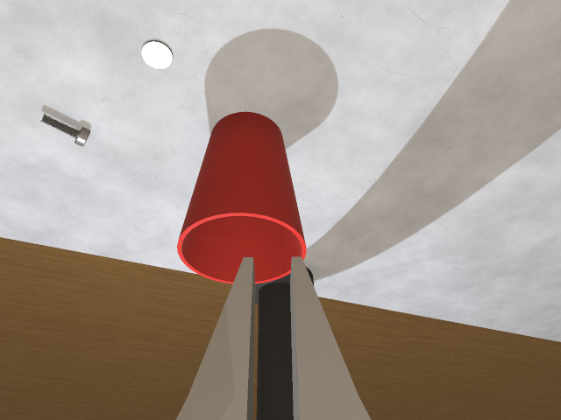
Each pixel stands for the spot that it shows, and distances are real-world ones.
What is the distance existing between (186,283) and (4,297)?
84.4 centimetres

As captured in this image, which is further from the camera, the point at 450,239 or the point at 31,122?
the point at 450,239

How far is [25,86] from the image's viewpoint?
1.037 feet

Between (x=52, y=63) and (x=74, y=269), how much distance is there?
1627mm

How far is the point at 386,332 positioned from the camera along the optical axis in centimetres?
230.9

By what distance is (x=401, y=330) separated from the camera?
7.530 ft

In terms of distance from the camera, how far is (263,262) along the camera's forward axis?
32.9 cm

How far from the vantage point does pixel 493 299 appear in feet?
1.987

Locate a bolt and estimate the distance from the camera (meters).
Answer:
(68,129), 0.337 meters

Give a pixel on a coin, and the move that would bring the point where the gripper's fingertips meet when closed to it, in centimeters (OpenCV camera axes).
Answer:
(157, 54), offset (-8.4, -12.8, 16.1)

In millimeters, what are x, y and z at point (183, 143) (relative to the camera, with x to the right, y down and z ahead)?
(-83, -58, 363)

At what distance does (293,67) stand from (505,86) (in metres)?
0.165

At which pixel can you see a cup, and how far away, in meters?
(243, 188), 0.272 meters

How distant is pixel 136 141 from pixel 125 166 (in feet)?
0.114

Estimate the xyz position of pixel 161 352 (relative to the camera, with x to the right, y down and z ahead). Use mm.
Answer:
(-692, 830, 2465)

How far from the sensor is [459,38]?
29.4 cm

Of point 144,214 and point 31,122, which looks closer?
point 31,122

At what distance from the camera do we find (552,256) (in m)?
0.519

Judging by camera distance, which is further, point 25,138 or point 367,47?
point 25,138

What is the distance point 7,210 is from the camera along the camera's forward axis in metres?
0.428
